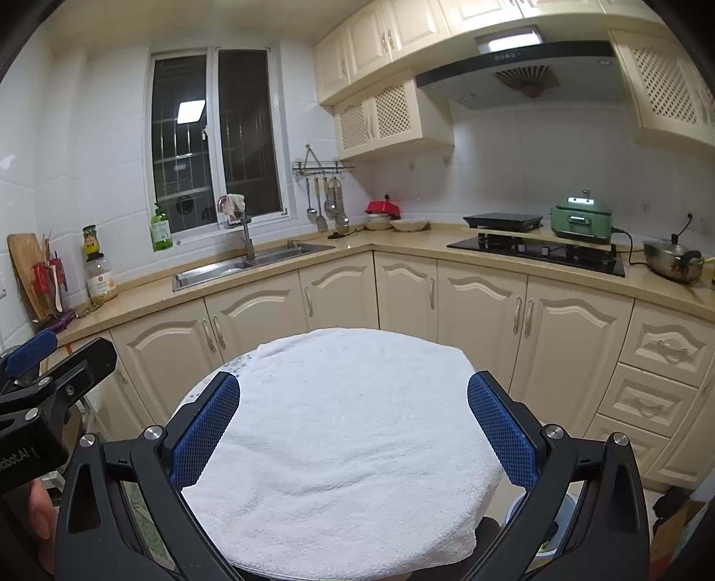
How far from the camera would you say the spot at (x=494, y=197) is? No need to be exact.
1.32 metres.

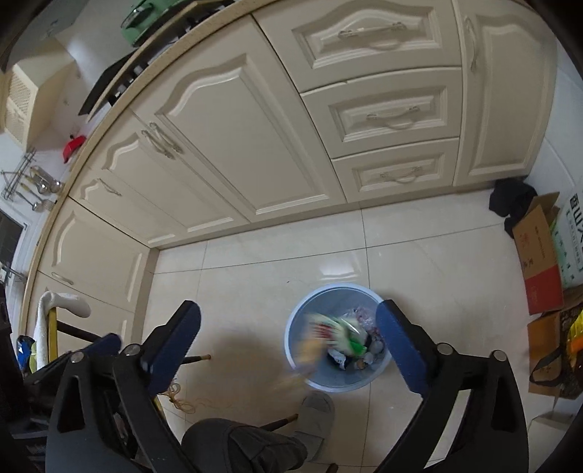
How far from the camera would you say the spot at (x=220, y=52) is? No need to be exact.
0.33 metres.

